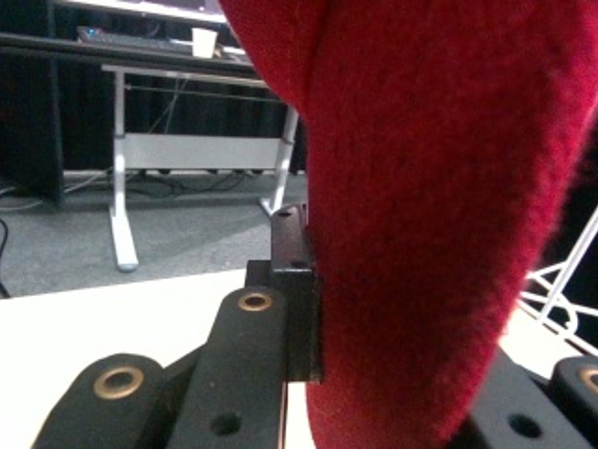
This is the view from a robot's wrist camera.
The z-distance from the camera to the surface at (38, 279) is 129.3 centimeters.
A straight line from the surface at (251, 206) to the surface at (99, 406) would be 196.5 centimeters long.
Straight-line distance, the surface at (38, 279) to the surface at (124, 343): 110.0 centimeters.
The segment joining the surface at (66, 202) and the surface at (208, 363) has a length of 195.1 centimeters.
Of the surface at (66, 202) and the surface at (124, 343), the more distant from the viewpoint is the surface at (66, 202).
